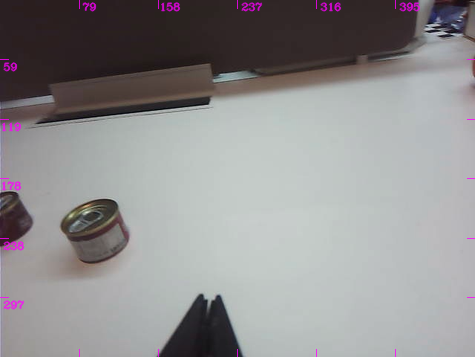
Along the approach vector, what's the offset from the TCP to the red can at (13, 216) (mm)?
~226 millimetres
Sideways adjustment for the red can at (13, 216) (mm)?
left: 245 millimetres
